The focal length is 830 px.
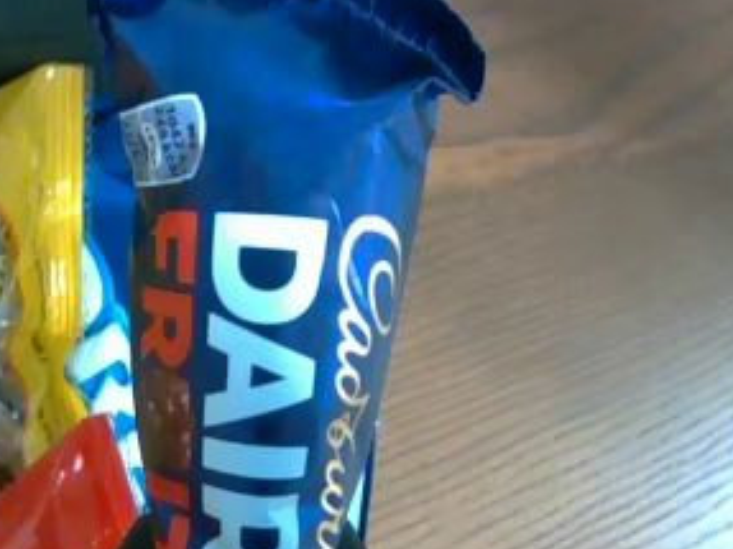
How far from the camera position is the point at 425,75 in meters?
0.070

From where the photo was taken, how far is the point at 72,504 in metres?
0.139

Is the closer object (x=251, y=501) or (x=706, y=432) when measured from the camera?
(x=251, y=501)

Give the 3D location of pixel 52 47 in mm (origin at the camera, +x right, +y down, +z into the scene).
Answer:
(-62, -45, 156)

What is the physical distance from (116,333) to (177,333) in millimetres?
120

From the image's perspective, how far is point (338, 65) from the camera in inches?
2.64

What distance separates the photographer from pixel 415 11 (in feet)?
0.230

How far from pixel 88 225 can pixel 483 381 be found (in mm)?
165

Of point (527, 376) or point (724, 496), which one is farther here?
point (724, 496)

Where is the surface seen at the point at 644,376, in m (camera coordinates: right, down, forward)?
(0.104, 0.039, 0.337)

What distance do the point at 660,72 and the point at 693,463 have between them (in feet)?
0.528

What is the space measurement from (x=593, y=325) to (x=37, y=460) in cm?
23.2

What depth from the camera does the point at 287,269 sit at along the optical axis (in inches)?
2.58

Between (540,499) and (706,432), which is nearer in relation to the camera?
(540,499)

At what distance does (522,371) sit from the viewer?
30.5 cm

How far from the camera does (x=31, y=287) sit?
0.158 meters

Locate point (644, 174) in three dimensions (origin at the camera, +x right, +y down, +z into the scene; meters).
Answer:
(0.110, -0.040, 0.356)

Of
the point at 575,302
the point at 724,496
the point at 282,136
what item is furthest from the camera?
the point at 724,496

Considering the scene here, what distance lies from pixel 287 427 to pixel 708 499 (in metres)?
0.317

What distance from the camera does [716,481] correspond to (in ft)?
1.145

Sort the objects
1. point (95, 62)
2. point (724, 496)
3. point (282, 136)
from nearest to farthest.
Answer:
point (282, 136), point (95, 62), point (724, 496)

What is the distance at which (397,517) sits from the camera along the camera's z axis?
0.881 feet
